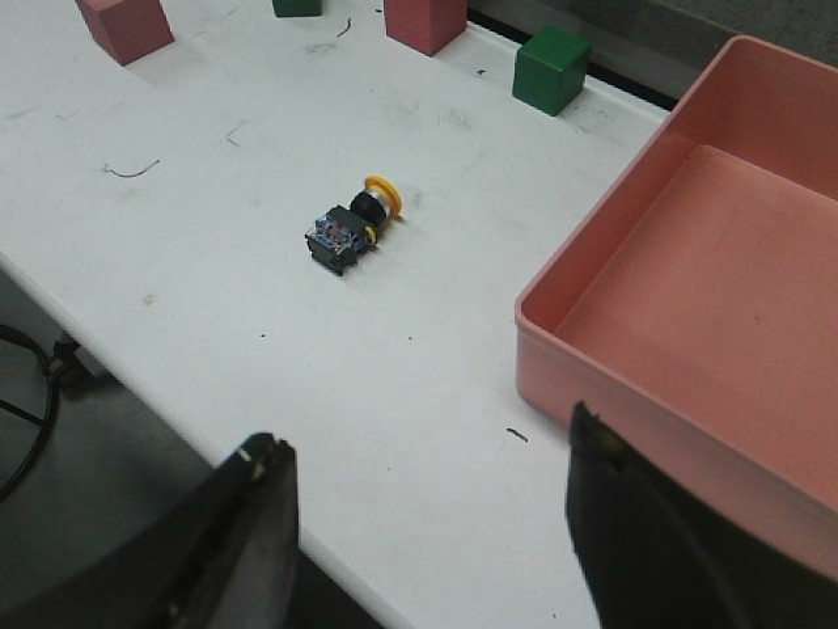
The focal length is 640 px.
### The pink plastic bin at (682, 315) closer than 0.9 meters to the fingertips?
yes

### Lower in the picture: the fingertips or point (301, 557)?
point (301, 557)

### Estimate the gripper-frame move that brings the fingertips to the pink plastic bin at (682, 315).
right: 0.186 meters; down: 0.102 meters; forward: 0.333 meters

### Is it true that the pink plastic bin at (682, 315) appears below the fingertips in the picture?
no

